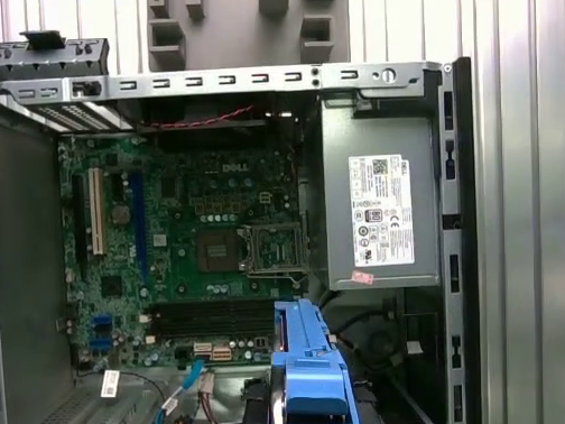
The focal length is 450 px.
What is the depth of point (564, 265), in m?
0.47
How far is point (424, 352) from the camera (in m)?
0.32
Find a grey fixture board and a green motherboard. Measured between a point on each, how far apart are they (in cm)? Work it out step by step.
Grey fixture board: at (230, 34), depth ≈ 45.5 cm
Green motherboard: at (185, 241), depth ≈ 44.8 cm
Gap in the image plane ≈ 21.8 cm
Depth gap = 45.5 - 44.8 = 0.7 cm
Total distance = √(gap in the image plane² + depth gap²) = √(21.8² + 0.7²) = 21.8 cm
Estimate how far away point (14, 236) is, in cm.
36.0
